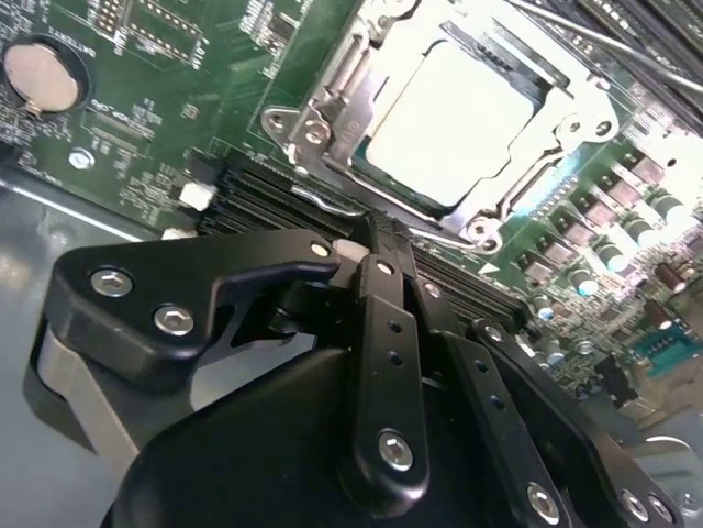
<question>Which is at less depth: the surface at x=122, y=375 or the surface at x=577, y=312?
(1) the surface at x=122, y=375 (2) the surface at x=577, y=312</question>
<answer>1</answer>
<question>What's the camera's distance to the surface at x=300, y=323?
(1) 3.1 centimeters (2) 10.9 centimeters (3) 4.7 centimeters (4) 7.2 centimeters</question>
<answer>2</answer>
<question>Let me know whether the surface at x=148, y=112 is farther from the camera than 30 centimeters.
(1) Yes (2) No</question>
<answer>2</answer>
<question>Please report the distance between the lens and the surface at x=208, y=138.
(1) 5.9 centimeters (2) 9.3 centimeters (3) 14.6 centimeters (4) 3.8 centimeters</question>
<answer>3</answer>
<question>What's the as-the-crow-flies distance from the surface at x=524, y=134 to the surface at x=300, y=323?
(1) 9.4 centimeters (2) 2.7 centimeters (3) 5.0 centimeters (4) 1.4 centimeters</question>
<answer>1</answer>
<question>I need the actual distance from the surface at x=636, y=147 to the surface at x=577, y=312, not the on-screen one.
(1) 4.1 centimeters (2) 2.1 centimeters (3) 7.9 centimeters</question>
<answer>3</answer>
<question>what is distance of the surface at x=636, y=147 to the camera
(1) 15.0 centimeters (2) 10.4 centimeters</question>
<answer>1</answer>
<question>Depth reading at the surface at x=524, y=134?
(1) 27.6 centimeters (2) 14.0 centimeters (3) 54.3 centimeters</question>
<answer>2</answer>
